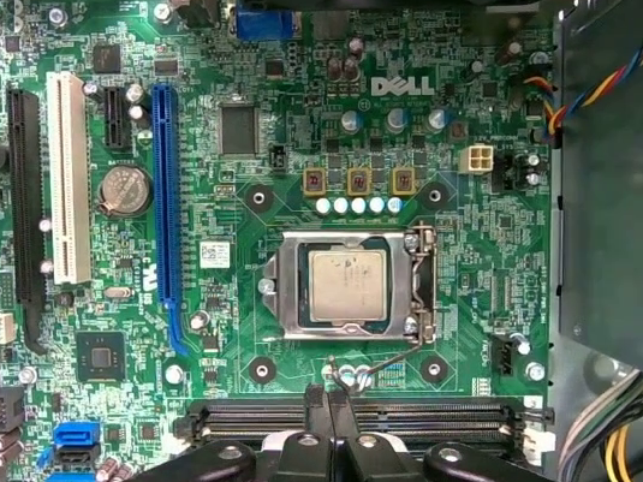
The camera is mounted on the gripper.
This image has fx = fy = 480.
* **depth reading for the spot at x=614, y=441:** 7.5 in
* **measured depth of the spot at x=439, y=111:** 7.8 in
* **the spot at x=377, y=247 z distance from camera:** 8.0 in
* **lens-to-spot at x=619, y=375 distance:** 8.6 in
* **range the spot at x=504, y=231 to the spot at x=619, y=375:** 3.5 in
